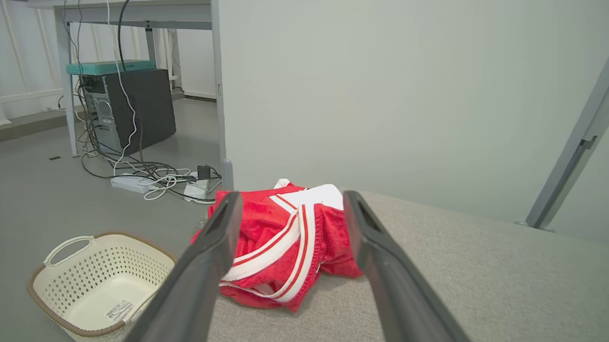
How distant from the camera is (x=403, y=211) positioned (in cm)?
46.0

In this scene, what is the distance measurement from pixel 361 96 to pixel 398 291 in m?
0.694

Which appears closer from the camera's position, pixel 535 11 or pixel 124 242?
pixel 535 11

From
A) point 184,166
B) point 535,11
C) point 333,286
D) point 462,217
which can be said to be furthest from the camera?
point 184,166

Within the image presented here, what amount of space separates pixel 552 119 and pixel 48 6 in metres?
1.839

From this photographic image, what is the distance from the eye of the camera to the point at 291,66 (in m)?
0.727

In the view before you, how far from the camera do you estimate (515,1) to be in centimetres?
53.4

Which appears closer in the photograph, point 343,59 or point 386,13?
point 386,13

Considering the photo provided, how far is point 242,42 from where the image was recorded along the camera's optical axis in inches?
29.12

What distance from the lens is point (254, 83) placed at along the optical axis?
780mm

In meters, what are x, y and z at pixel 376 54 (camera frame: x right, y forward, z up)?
(0.182, 0.654, 0.296)

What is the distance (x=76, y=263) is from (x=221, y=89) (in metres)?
0.629

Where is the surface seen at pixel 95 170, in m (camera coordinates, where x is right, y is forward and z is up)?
(-1.099, 1.283, 0.005)

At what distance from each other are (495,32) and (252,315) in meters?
0.734

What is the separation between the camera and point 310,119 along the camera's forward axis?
2.527 ft

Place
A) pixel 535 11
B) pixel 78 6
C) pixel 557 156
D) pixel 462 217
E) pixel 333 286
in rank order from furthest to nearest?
pixel 78 6 → pixel 557 156 → pixel 535 11 → pixel 462 217 → pixel 333 286

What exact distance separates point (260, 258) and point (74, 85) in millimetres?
1708

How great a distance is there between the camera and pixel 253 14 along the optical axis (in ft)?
2.307

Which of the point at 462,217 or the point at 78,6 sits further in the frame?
the point at 78,6

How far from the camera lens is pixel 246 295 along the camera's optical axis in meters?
0.262

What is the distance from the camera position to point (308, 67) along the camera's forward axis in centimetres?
71.4

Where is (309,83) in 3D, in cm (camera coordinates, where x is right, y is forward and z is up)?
(1.4, 73.0, 25.0)

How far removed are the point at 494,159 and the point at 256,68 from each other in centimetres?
70.1
